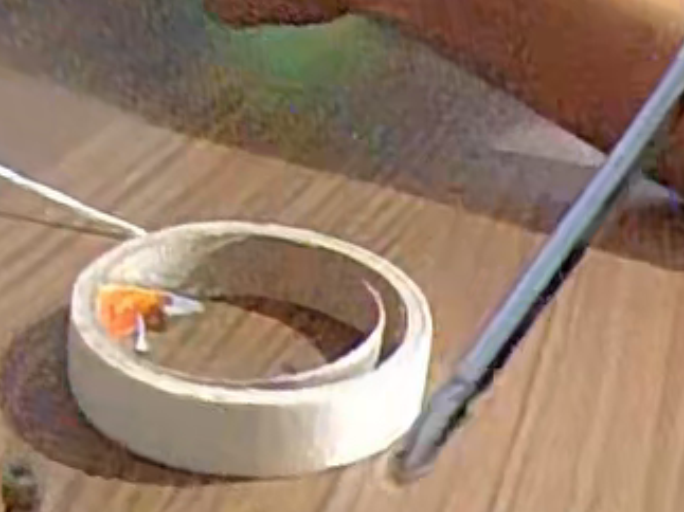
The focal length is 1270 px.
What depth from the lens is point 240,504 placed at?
0.929 ft

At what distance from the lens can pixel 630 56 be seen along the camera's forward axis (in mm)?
441

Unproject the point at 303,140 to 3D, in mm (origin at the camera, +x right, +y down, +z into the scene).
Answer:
(-16, -50, 553)

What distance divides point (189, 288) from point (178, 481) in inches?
3.11

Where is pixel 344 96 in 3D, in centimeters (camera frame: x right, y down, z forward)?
(0.1, -6.5, 52.4)

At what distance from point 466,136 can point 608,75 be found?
70 millimetres

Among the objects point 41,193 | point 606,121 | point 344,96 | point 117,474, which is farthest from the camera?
point 344,96

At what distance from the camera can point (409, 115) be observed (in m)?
0.509

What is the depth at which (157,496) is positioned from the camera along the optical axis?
280 mm

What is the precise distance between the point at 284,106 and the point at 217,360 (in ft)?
0.727

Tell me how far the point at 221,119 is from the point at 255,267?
23.0 centimetres

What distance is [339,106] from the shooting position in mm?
529

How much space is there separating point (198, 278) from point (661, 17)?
7.57 inches

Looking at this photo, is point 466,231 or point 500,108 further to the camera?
point 500,108

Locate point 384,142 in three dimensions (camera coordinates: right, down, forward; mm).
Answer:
(18, -47, 527)

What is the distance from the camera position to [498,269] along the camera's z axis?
414 mm

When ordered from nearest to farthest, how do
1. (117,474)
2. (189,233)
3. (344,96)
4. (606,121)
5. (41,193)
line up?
(117,474) < (189,233) < (41,193) < (606,121) < (344,96)

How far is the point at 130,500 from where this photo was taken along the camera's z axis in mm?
279

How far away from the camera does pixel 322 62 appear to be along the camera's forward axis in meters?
0.517

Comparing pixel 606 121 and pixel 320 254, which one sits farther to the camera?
pixel 606 121

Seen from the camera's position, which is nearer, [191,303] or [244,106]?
[191,303]

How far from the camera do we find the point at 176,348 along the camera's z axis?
0.343 m
